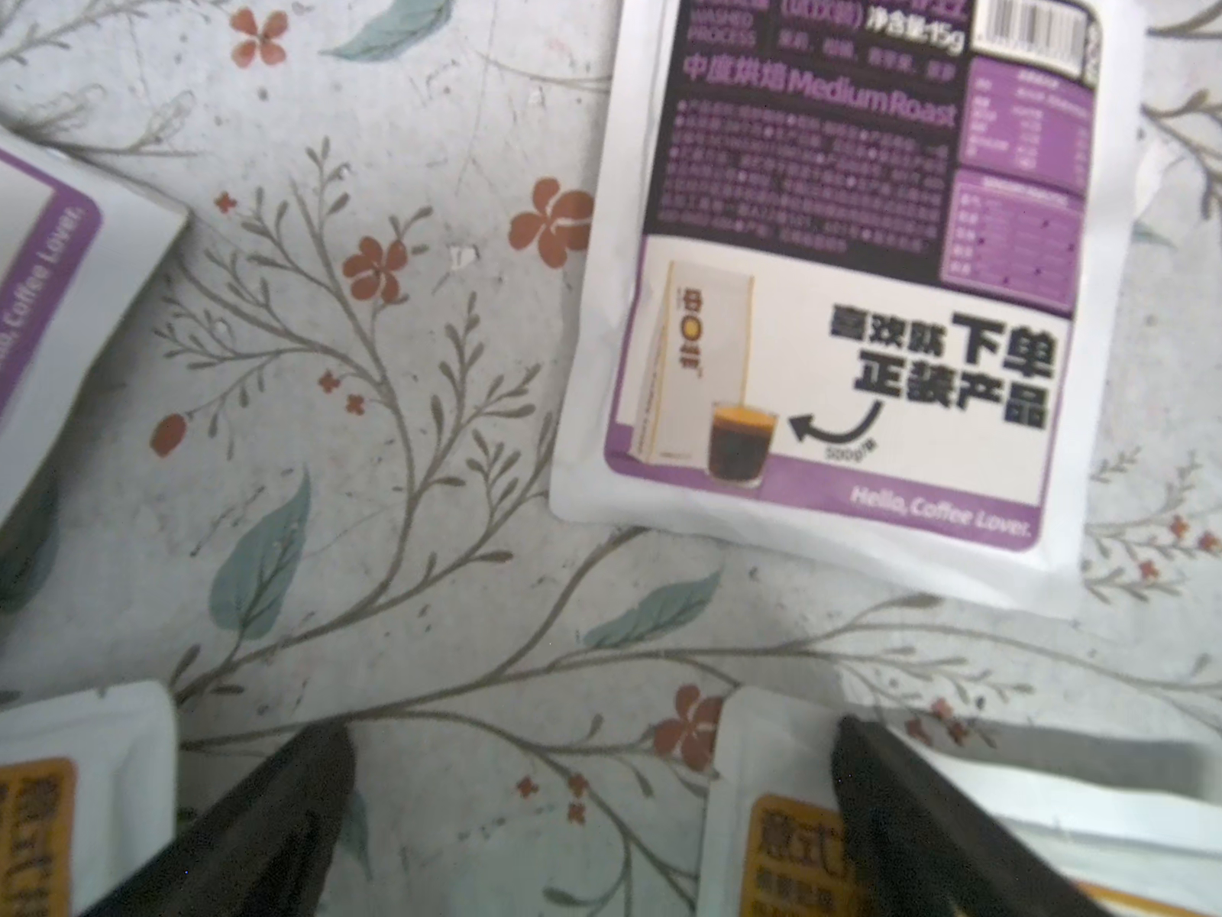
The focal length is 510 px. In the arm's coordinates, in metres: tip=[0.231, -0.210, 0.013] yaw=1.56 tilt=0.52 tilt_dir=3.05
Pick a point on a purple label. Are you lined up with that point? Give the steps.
Purple label: at (44, 265)
Spot straight below the gripper: (586, 746)
Gap right in the picture ≈ -0.094 m
Gap up in the picture ≈ 0.082 m
Picture right, in the arm's axes = (cos(yaw), sin(yaw)) = (cos(1.56), sin(1.56)) = (0.011, 1.000)
Picture up, in the arm's axes = (-sin(yaw), cos(yaw)) = (-1.000, 0.011)
Move = gap right * picture right + gap up * picture up = -0.094 * (0.011, 1.000) + 0.082 * (-1.000, 0.011) = (-0.083, -0.093) m
Target = tip + move = (0.231, -0.210) + (-0.083, -0.093) = (0.148, -0.303) m
Distance to move = sqrt((-0.083)^2 + (-0.093)^2) = 0.125 m
Lined up (within 0.02 m)? 0.125 >= 0.02, so no
